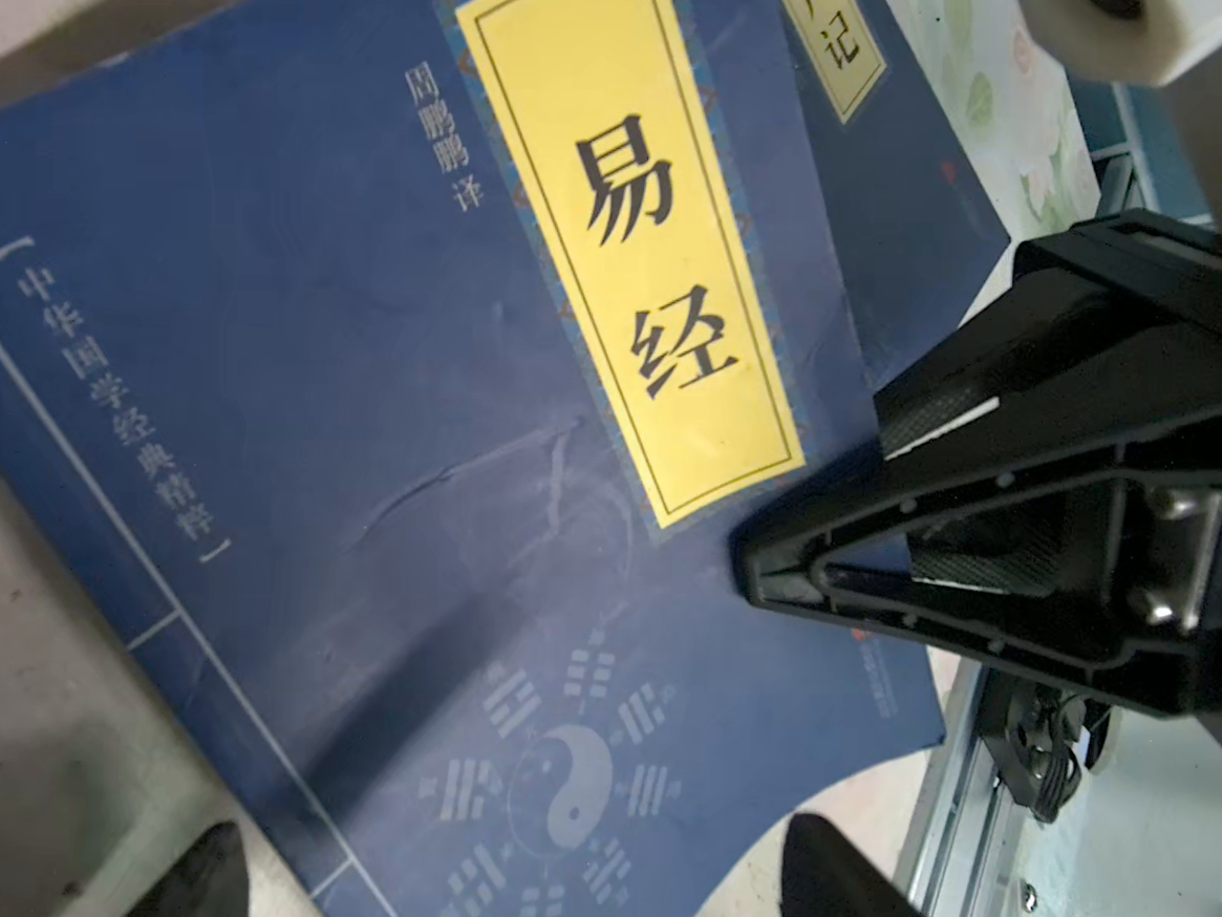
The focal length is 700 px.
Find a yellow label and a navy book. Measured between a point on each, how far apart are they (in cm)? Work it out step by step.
Yellow label: at (577, 44), depth ~ 10.7 cm
Navy book: at (367, 306), depth ~ 10.7 cm
Gap across the image ~ 4.9 cm
Depth gap = 10.7 - 10.7 = 0.0 cm
Distance = sqrt(gap across the image**2 + depth gap**2) = sqrt(4.9**2 + 0.0**2) = 4.9 cm
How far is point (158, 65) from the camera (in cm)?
9.5
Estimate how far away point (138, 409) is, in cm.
9.9
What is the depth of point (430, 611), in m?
0.117
